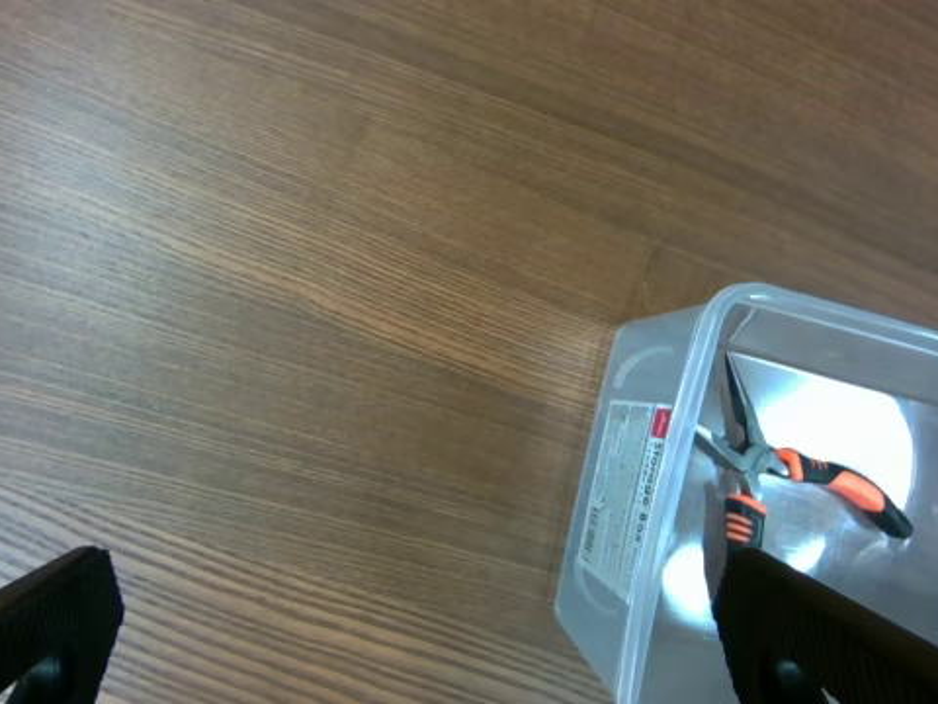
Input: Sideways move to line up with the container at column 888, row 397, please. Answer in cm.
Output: right: 26.9
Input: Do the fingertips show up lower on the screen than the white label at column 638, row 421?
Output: yes
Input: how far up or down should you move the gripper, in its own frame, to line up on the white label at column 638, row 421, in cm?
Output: down: 7.5
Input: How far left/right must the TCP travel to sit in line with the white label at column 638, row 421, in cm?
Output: right: 9.4
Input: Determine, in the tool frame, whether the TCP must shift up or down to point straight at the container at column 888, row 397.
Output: down
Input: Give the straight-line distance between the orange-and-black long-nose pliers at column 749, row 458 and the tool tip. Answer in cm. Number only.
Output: 29.7
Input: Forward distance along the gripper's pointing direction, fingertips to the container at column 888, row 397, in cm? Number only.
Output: 24.6
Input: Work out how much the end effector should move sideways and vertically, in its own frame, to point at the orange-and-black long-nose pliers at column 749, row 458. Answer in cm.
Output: right: 17.3 and down: 12.5
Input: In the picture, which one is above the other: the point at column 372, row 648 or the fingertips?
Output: the fingertips
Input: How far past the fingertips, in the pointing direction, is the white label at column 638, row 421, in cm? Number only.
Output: 16.5
